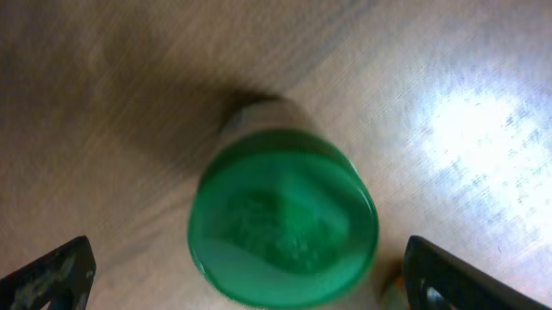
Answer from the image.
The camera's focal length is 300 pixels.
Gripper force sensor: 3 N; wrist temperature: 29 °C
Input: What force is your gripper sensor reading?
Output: 3 N
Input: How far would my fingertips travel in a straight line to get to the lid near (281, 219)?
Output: The gap is 1.4 cm.
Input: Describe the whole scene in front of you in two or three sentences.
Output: An object with a round, glossy green top stands on a brown, wood-like surface, seen from above and slightly blurred. Two dark gripper fingers reach in from the lower corners, and a small partly hidden item with some orange on it sits by the right one. Bright light reflects off the surface on the right.
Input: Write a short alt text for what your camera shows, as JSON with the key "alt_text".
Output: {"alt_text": "Close overhead view of an object with a round, shiny green top on a brown surface, with dark gripper fingers at the lower corners"}
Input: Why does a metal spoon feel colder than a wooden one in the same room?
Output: Metal conducts heat away from your hand faster than wood does.
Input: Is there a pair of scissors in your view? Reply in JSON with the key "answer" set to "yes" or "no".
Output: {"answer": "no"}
